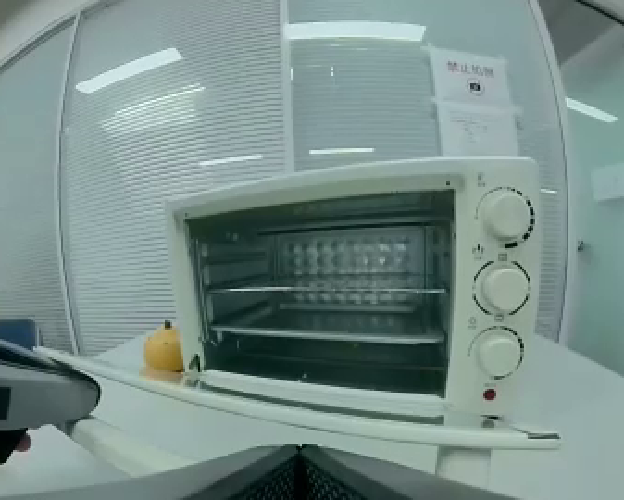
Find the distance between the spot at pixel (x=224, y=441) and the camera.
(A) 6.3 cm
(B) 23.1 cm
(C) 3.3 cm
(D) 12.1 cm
(B)
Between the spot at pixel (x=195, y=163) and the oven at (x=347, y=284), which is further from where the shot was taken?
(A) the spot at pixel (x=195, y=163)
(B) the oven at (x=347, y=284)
(A)
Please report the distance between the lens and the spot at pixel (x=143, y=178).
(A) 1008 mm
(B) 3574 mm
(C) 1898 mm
(A)
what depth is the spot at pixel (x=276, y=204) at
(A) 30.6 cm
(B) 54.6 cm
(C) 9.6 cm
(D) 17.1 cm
(A)
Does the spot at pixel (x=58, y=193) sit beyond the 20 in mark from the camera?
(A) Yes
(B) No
(A)
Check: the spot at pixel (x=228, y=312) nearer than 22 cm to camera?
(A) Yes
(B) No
(B)
